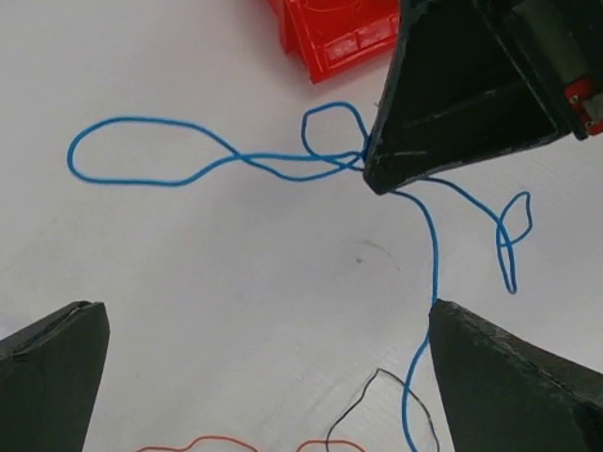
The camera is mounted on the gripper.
Q: what is distance of pixel (61, 245) to the camera
[1] 56 mm
[2] 220 mm
[3] 437 mm
[4] 111 mm
A: 3
Q: Does pixel (222, 164) or pixel (200, 414) sit farther from the camera?
[1] pixel (222, 164)
[2] pixel (200, 414)
A: 1
Q: I'd like the distance from the camera to pixel (518, 129).
[1] 501 mm
[2] 311 mm
[3] 193 mm
A: 3
Q: How far off is pixel (177, 447) from whoever took this picture?
[1] 750 mm
[2] 383 mm
A: 2
Q: What's the depth of pixel (300, 218) in this frame?
[1] 777 mm
[2] 1372 mm
[3] 440 mm
[4] 2423 mm
A: 3
Q: How far is pixel (437, 408) from me, looking through this camera?
[1] 389 mm
[2] 216 mm
[3] 702 mm
A: 1
Q: How far is pixel (200, 414) located from pixel (437, 408)?
[1] 167 mm
[2] 352 mm
A: 1
